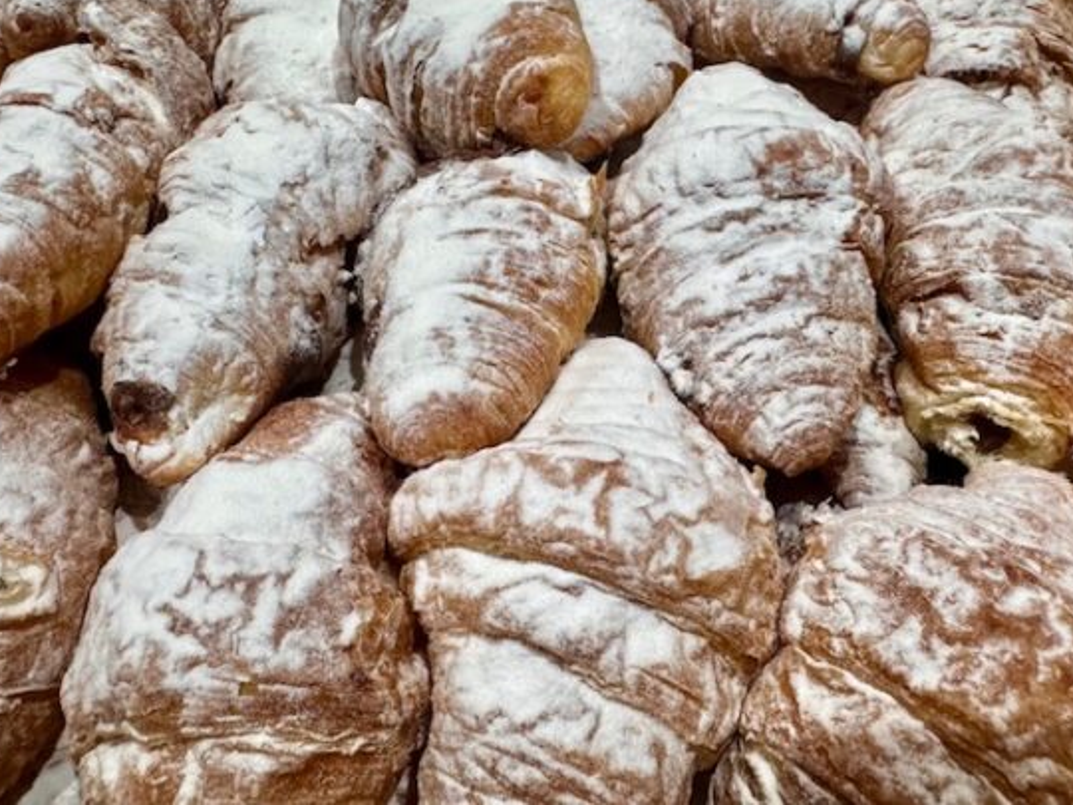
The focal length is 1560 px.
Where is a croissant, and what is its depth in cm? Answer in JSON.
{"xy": [752, 263], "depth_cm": 46.5}
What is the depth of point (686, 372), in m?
0.46
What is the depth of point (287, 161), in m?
0.49
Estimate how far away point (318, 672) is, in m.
0.41
